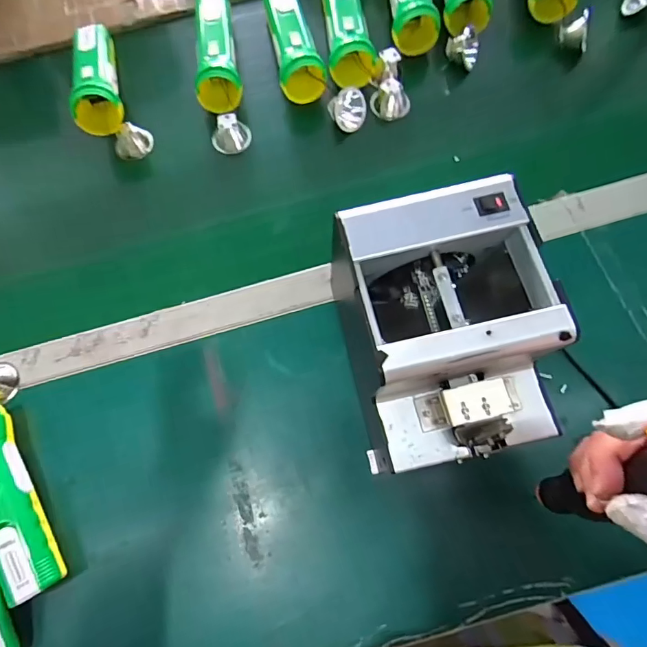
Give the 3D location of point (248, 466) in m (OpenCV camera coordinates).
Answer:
(-0.070, 0.133, 0.394)

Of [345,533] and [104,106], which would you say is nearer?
[345,533]

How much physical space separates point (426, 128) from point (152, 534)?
50.7 cm

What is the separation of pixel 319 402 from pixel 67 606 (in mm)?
281

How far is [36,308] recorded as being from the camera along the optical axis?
0.506 m

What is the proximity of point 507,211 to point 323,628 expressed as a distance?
353mm

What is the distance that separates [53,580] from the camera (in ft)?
1.110

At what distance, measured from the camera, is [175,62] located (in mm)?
539

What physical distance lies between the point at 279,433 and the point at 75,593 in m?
0.223

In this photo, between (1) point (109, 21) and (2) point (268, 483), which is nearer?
(2) point (268, 483)

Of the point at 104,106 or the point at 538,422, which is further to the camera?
the point at 104,106

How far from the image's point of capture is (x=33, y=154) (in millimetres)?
543

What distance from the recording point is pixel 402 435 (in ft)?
1.036

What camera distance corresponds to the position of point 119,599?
36.0cm

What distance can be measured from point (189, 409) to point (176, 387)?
0.079ft

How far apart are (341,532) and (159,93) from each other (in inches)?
21.68

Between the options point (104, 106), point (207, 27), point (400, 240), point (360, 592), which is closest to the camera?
point (400, 240)

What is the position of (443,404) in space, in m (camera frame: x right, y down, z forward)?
(0.082, 0.056, 0.301)

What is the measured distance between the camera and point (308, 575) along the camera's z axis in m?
0.368

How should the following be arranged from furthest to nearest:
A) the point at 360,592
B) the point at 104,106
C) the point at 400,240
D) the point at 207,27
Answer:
1. the point at 207,27
2. the point at 104,106
3. the point at 360,592
4. the point at 400,240

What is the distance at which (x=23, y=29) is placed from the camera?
54.1 cm

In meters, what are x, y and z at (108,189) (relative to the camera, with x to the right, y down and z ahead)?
(-0.290, -0.180, 0.561)

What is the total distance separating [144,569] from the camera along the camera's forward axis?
0.364m
